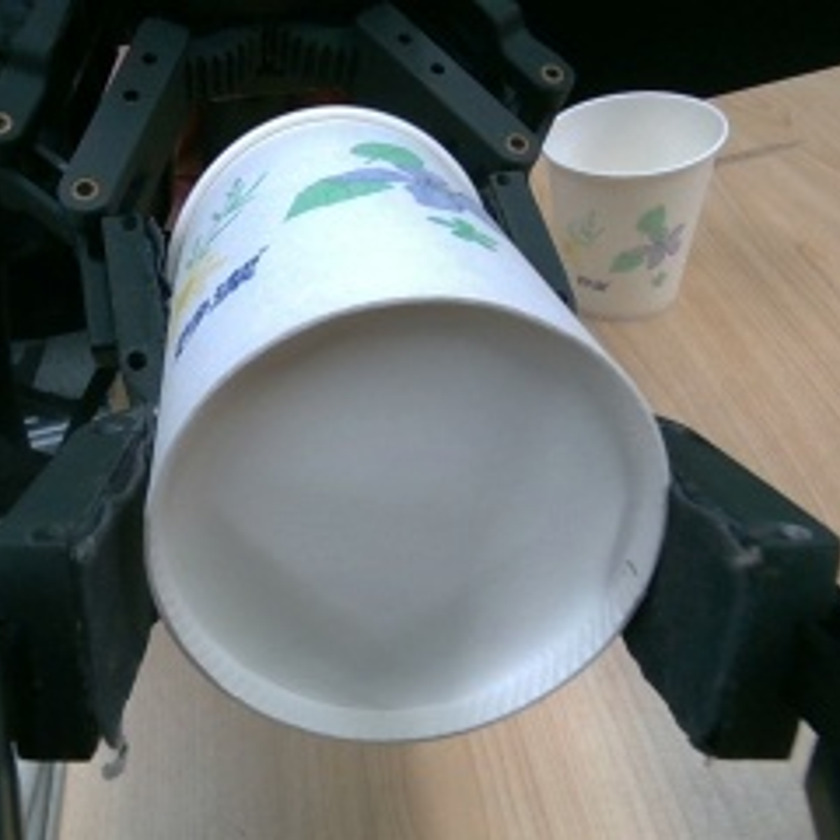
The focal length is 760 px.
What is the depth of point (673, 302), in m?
0.354
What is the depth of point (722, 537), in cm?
7.2
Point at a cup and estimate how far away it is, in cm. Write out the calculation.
Position in the image: (404, 505)
Edge pixels: (157, 605), (551, 291)
Span in the image = sqrt((551 - 157)^2 + (605 - 291)^2) = 504 px
Actual span ≈ 5.7 cm
Distance from the camera = focal length * actual span / span in the image = 760 * 5.7 / 504 = 8.6 cm
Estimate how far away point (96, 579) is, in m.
0.070
